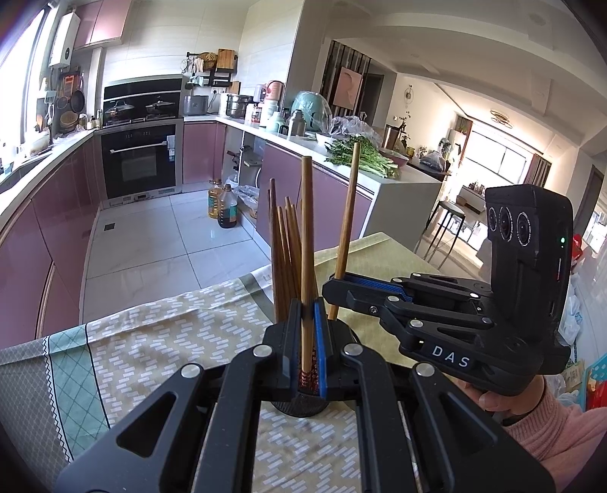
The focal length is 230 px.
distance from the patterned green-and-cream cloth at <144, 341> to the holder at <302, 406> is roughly 21.2 centimeters
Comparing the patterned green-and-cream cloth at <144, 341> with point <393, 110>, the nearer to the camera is the patterned green-and-cream cloth at <144, 341>.
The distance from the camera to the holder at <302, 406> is 19.7 centimeters.
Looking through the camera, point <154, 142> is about 166.7 centimeters away.
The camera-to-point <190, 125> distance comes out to 178.8 centimeters.
